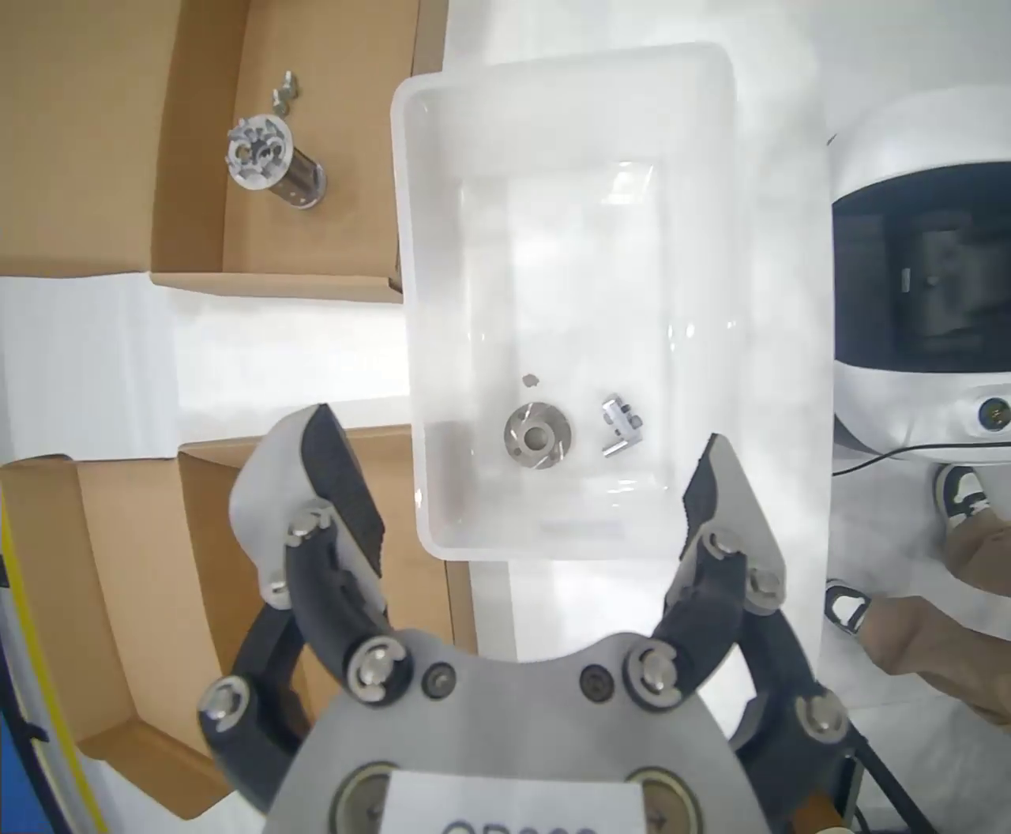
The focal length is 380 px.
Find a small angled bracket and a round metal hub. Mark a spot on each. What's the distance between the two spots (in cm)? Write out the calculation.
Small angled bracket: at (622, 423), depth ≈ 30.4 cm
Round metal hub: at (538, 435), depth ≈ 30.6 cm
Offset in the image plane ≈ 6.8 cm
Depth offset = 30.6 - 30.4 = 0.2 cm
Total distance = √(offset in the image plane² + depth offset²) = √(6.8² + 0.2²) = 6.8 cm
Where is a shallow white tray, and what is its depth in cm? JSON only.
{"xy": [407, 238], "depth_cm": 22.7}
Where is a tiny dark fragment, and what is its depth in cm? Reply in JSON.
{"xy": [529, 381], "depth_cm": 31.4}
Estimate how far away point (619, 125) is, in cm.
26.5
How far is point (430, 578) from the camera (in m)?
0.34
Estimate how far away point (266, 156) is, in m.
0.27
